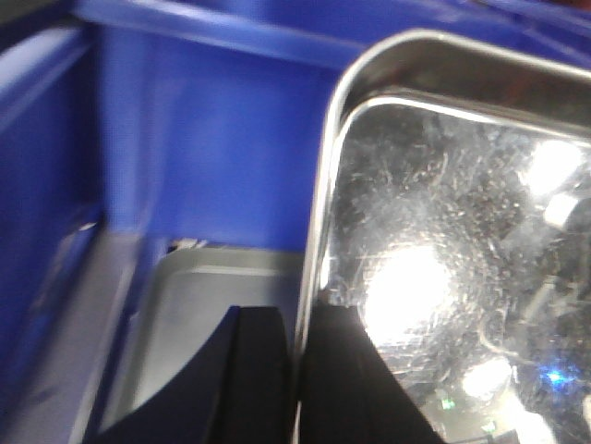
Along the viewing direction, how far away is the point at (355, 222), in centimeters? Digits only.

15.2

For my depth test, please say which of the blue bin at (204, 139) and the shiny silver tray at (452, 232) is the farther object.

blue bin

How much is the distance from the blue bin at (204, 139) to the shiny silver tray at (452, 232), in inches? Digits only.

7.7

